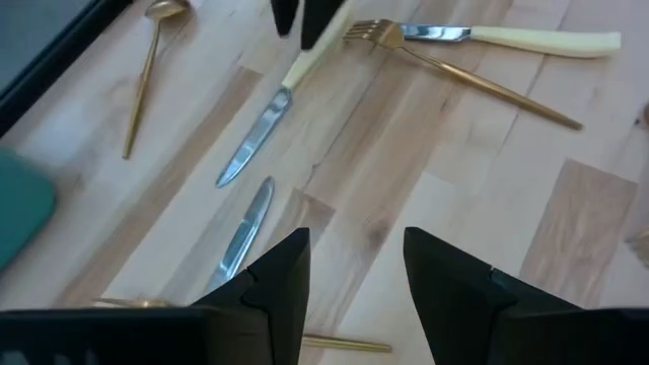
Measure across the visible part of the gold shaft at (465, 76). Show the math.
Actual span ~ 16.1 cm
Edge pixels: (399, 47), (581, 128)
Span in pixels = sqrt((581 - 399)**2 + (128 - 47)**2) = 199 px
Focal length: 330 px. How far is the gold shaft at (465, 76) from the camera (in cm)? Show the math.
Depth = focal length * actual span / span in pixels = 330 * 16.1 / 199 = 26.7 cm
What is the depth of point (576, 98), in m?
0.255
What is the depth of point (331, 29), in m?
0.326
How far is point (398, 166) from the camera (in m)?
0.261
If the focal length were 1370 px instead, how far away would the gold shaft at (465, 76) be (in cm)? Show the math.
Depth = focal length * actual span / span in pixels = 1370 * 16.1 / 199 = 110.8 cm
